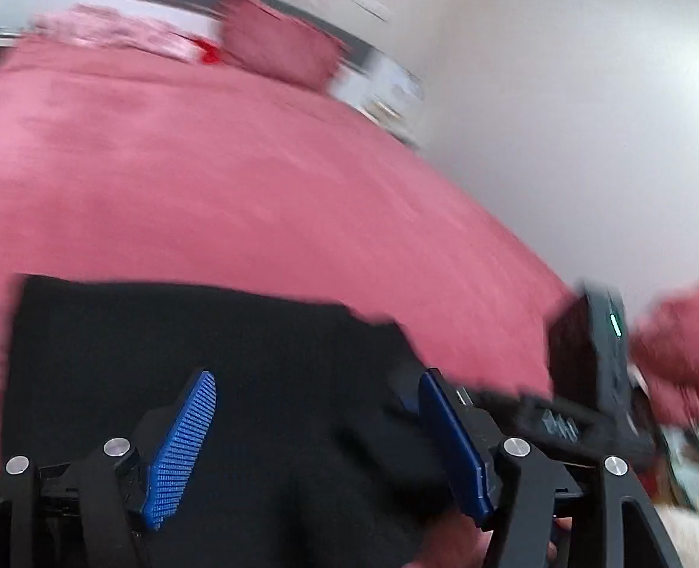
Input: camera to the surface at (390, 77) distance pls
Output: I'd say 207.8 cm.
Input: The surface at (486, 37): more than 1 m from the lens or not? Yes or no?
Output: Yes.
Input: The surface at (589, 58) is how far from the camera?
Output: 141.1 cm or so.
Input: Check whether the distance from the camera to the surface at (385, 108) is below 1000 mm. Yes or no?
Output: No.
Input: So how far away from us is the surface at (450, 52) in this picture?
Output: The depth is 208.2 cm.
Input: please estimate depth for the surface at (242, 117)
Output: Around 77.2 cm.
